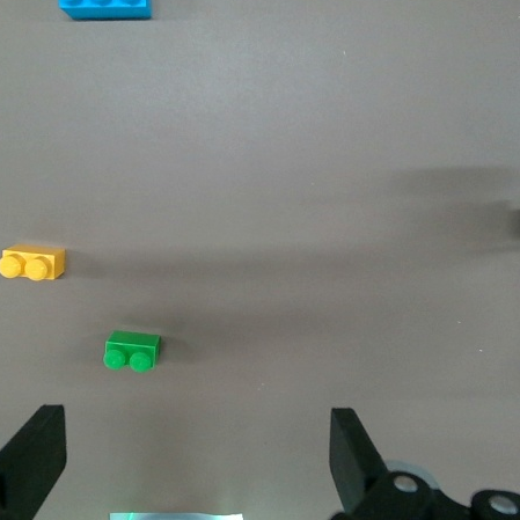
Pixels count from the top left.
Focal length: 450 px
As the image shows it, is the green two-stud brick at pixel (136,351) left or right of the yellow block at pixel (22,260)?
=> Right.
Which way, up or down in the image, would the green two-stud brick at pixel (136,351) have to slide to end up at the yellow block at pixel (22,260)?
=> Up.
